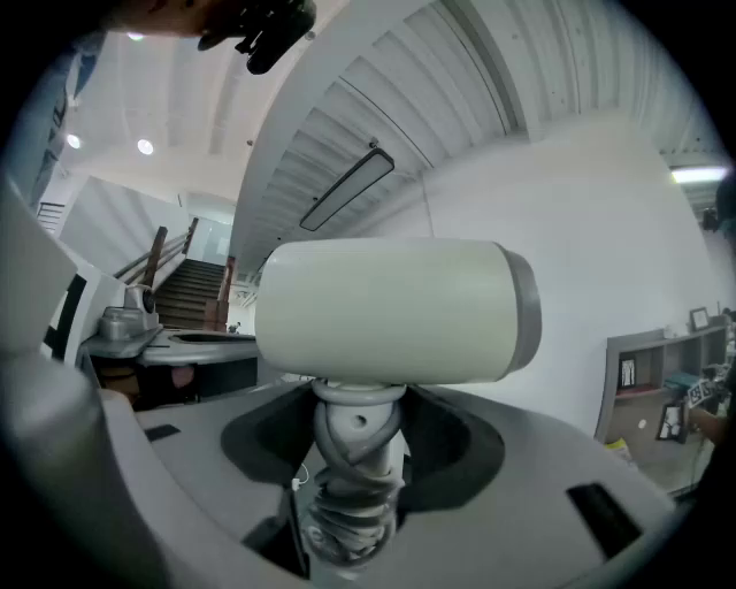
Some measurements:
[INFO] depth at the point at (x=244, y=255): 3136 millimeters.
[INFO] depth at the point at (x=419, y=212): 1461 millimeters.
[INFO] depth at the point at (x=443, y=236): 1260 millimeters.
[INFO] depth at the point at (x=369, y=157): 999 millimeters.
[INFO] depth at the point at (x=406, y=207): 1582 millimeters.
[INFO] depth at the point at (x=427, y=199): 1414 millimeters.
